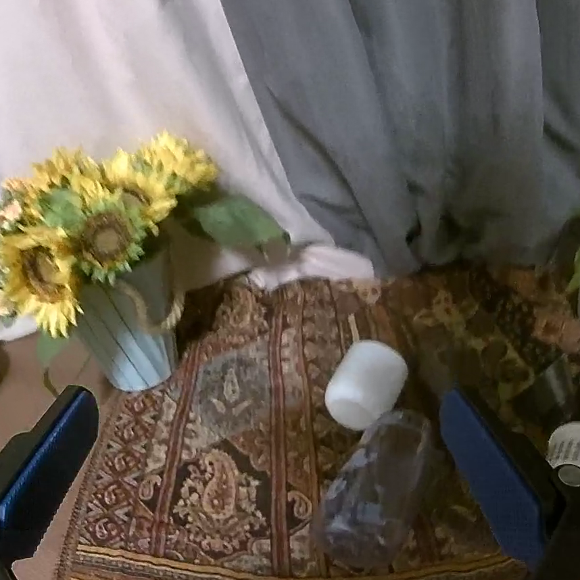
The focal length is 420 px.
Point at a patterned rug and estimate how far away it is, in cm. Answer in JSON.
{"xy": [197, 578], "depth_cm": 25.9}
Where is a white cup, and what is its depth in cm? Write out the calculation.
Position in the image: (366, 385)
Opposite edges: (345, 426), (386, 344)
Size in pixels = sqrt((386 - 345)**2 + (426 - 344)**2) = 92 px
Real size ~ 8.7 cm
Distance = focal length * real size / size in pixels = 420 * 8.7 / 92 = 39.7 cm
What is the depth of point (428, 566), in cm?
24.1
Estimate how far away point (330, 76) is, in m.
0.40
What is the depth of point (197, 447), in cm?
38.6
